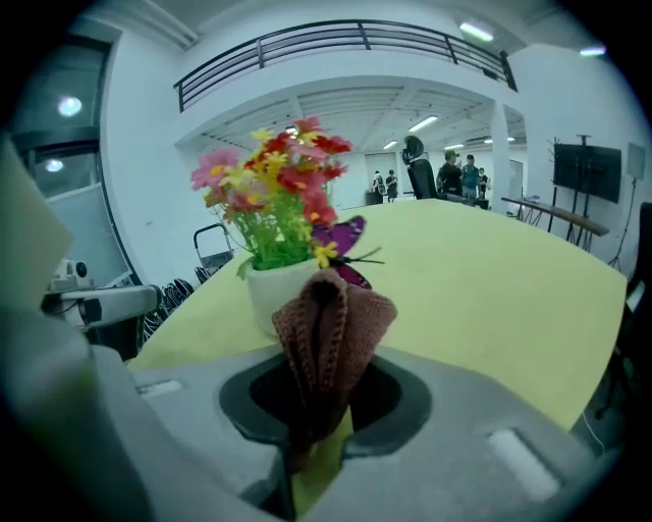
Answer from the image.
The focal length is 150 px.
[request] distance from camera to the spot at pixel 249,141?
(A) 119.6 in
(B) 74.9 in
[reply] A
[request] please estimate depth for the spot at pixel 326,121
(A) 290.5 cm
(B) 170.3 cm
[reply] A
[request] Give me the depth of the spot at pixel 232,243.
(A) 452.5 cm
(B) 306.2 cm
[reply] B
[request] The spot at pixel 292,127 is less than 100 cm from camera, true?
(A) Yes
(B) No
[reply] B
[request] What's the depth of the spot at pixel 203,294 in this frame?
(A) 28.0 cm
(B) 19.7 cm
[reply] A
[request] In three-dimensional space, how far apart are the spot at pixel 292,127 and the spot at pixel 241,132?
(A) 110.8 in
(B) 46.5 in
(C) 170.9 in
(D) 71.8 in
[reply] B
